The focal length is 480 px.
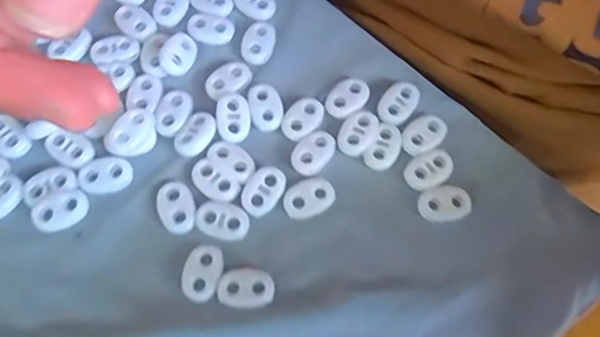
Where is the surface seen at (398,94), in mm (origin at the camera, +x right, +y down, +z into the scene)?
(45, -34, 222)

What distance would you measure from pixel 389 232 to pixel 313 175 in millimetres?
40

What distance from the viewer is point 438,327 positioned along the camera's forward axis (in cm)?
19.3

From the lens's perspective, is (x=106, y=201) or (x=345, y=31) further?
(x=345, y=31)

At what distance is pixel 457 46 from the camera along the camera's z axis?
0.728 ft

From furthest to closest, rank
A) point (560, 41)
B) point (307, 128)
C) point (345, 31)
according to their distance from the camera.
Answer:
point (345, 31) → point (307, 128) → point (560, 41)

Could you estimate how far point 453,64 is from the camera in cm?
22.9

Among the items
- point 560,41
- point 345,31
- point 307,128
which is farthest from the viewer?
point 345,31

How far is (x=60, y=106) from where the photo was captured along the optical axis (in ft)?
0.370

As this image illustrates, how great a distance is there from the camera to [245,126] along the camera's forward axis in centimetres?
21.5

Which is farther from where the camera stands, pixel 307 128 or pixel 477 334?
pixel 307 128

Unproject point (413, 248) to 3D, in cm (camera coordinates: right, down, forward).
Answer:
(4.7, 3.4, 20.3)

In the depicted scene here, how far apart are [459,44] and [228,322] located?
0.516ft

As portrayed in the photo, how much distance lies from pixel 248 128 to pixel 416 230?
8.5 centimetres

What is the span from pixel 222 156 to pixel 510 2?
0.128 m

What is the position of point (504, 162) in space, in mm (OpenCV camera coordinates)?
(91, -3, 218)

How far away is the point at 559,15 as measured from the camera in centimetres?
18.1

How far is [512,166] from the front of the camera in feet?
0.713

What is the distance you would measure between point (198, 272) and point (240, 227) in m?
0.025

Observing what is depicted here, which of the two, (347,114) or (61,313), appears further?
(347,114)

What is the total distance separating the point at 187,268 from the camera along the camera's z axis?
0.193 metres

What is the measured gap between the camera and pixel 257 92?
22.0 centimetres

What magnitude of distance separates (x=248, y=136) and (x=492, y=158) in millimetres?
109
